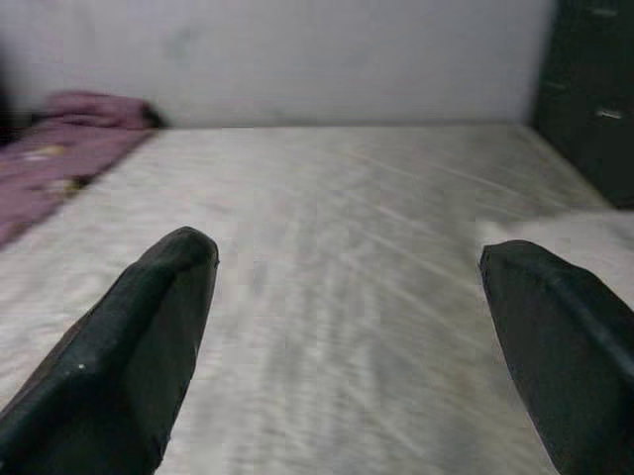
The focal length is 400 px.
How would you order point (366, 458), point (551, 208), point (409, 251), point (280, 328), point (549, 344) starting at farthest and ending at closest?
point (551, 208)
point (409, 251)
point (280, 328)
point (366, 458)
point (549, 344)

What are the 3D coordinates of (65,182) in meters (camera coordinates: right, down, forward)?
(-0.672, -0.137, 1.078)

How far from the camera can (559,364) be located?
0.072 meters

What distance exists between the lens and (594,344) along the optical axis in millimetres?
63

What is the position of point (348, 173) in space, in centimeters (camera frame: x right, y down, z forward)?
(8.2, -16.1, 108.3)

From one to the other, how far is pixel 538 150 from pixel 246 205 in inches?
32.30

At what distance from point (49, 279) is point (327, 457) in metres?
0.641

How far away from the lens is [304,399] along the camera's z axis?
20.91 inches

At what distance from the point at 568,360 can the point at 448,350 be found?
1.830 ft

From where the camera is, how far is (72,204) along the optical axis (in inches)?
40.67

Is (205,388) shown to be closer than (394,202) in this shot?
Yes

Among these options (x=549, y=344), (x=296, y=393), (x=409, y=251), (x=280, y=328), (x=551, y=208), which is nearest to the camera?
(x=549, y=344)

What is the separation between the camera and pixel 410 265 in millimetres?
753

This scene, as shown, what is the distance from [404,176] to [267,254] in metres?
0.455

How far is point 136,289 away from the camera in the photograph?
70 mm

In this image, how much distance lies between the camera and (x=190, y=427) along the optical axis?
504 millimetres

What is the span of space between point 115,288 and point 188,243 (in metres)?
0.022

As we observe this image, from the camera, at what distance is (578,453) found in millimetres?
69

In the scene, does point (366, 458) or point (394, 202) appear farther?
point (394, 202)

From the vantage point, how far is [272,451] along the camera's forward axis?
18.73 inches

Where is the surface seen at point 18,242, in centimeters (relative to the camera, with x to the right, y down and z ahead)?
(-66.6, 2.0, 90.0)

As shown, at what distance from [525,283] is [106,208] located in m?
1.085

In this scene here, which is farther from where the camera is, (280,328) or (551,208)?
(551,208)
